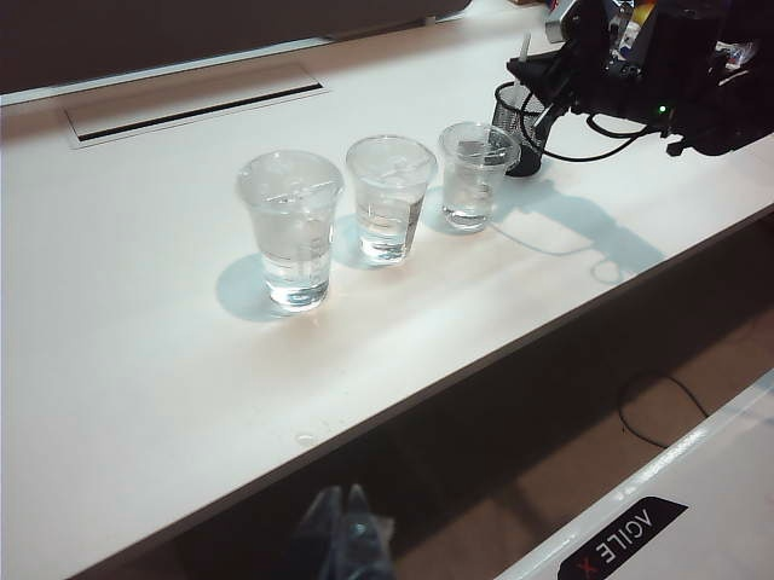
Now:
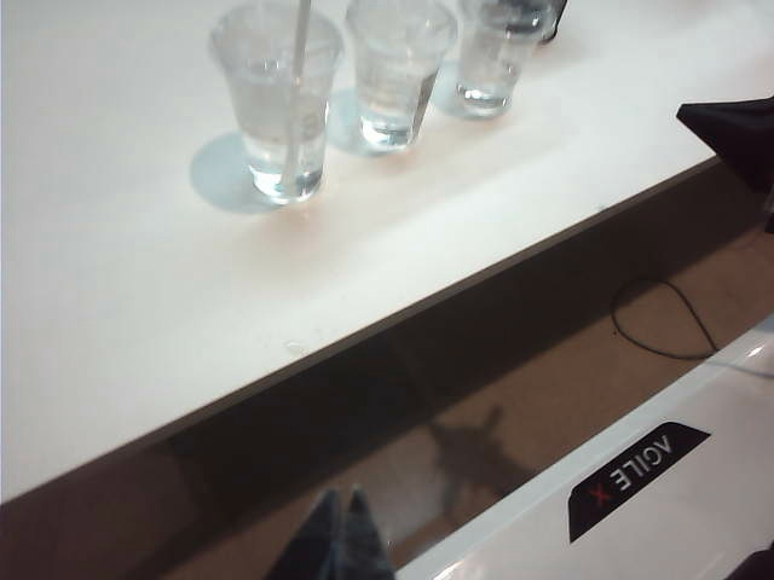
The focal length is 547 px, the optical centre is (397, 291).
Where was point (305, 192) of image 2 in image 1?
[314, 301]
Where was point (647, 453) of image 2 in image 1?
[629, 527]
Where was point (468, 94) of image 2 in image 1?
[452, 214]
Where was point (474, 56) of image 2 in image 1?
[455, 183]
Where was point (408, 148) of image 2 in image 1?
[402, 260]
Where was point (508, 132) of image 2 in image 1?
[489, 243]
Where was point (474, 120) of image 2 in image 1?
[459, 235]
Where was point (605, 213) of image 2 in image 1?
[579, 309]
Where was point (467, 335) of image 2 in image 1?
[476, 436]
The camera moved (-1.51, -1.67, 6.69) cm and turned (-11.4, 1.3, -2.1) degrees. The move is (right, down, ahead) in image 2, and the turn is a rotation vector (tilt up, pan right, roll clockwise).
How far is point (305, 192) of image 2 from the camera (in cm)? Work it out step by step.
Match in image 1: (314, 301)
Lens distortion: small
Corrected for the turn = (314, 301) rotated by (11.4, -1.3, 2.1) degrees = (301, 188)
Shift in x = 301 − 305 = -4 px, too small to triangulate
Depth ≈ 50.4 cm
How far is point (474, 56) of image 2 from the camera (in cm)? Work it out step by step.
Match in image 1: (455, 183)
Lens distortion: small
Corrected for the turn = (455, 183) rotated by (11.4, -1.3, 2.1) degrees = (452, 66)
Shift in x = 452 − 474 = -22 px
Pixels from centre = 452 − 397 = 55 px
Depth = (focal length × move right − pixels from centre × move ahead) / shift = (547 × (-1.51) − 55 × 6.69) / (-22) = (-825.97 − 367.95) / (-22) = -1193.92 / (-22) = 54.3 cm
